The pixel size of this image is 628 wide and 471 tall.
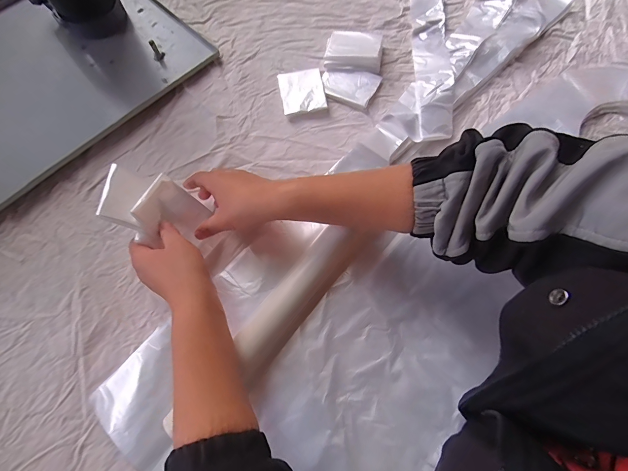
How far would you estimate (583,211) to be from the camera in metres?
0.21

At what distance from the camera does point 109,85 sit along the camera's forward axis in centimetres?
47.8

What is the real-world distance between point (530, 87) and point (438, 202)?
1.118ft

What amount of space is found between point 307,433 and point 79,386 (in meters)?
0.26

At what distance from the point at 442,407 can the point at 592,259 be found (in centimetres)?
21.8

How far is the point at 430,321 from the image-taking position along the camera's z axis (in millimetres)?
369

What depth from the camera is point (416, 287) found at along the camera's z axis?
375 mm

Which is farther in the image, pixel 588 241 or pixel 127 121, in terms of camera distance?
pixel 127 121

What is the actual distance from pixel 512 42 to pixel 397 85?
178mm

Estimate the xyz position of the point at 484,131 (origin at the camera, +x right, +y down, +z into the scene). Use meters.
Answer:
(0.247, -0.151, 0.459)

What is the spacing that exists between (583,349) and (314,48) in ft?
1.68

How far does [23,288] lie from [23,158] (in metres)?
0.18

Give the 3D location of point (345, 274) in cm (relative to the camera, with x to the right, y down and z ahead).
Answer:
(3.8, 4.7, 38.0)

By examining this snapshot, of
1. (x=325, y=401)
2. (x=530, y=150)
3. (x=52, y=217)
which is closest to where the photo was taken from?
(x=530, y=150)

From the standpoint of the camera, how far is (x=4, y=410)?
348 millimetres

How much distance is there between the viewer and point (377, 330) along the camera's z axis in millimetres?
362

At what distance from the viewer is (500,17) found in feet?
1.62

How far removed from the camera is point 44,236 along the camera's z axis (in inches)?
16.24

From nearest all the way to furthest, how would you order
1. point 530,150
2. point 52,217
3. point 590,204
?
point 590,204 < point 530,150 < point 52,217

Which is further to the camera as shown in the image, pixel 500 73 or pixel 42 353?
pixel 500 73

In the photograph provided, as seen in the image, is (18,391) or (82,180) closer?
(18,391)

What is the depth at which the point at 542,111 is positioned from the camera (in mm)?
428

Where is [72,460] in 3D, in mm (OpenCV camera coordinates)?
(-252, 234, 330)
